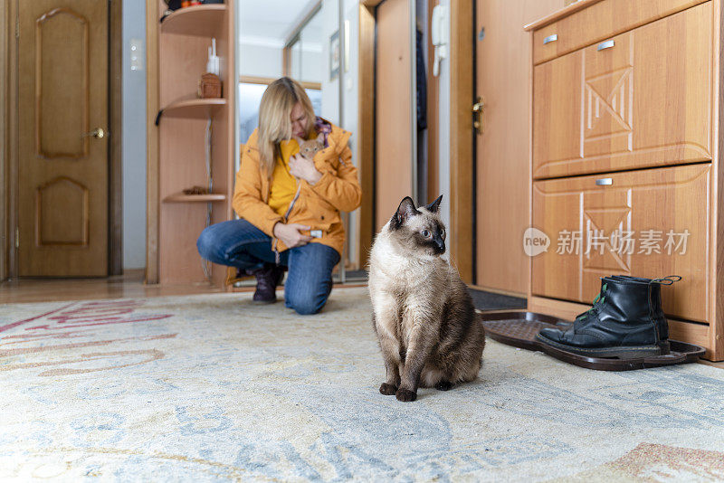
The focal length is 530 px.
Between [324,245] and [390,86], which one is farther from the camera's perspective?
[390,86]

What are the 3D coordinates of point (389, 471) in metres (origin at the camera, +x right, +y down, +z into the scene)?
(0.04, 0.35, 0.81)

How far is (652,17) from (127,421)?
6.04ft

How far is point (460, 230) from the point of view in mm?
3535

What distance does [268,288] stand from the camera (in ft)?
9.09

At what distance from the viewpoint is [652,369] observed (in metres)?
1.46

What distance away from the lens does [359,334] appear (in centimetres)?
195

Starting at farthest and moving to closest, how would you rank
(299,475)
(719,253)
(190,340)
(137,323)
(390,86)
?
(390,86) > (137,323) > (190,340) > (719,253) > (299,475)

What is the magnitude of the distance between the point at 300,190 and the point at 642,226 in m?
1.43

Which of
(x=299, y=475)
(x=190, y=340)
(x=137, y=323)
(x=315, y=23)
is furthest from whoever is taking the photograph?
(x=315, y=23)

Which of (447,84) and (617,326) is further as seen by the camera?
(447,84)

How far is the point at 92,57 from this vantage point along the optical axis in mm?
4504

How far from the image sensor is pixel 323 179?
2416 millimetres

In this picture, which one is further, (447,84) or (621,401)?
(447,84)

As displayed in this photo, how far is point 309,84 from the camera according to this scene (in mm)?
3496

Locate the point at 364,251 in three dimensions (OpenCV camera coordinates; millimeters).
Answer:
(19, 85, 4371)

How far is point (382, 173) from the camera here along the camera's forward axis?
449 cm

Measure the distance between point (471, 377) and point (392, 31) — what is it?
3574mm

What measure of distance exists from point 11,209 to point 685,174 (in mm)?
4699

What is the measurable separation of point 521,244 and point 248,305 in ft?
5.25

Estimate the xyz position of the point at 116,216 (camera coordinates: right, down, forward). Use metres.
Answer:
(-2.12, -0.21, 4.59)

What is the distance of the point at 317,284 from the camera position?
242 centimetres

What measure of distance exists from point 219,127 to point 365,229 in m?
1.54
